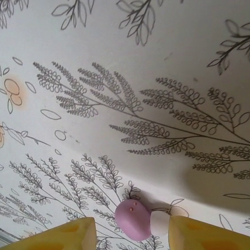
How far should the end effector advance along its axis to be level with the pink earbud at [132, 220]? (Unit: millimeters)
11 mm
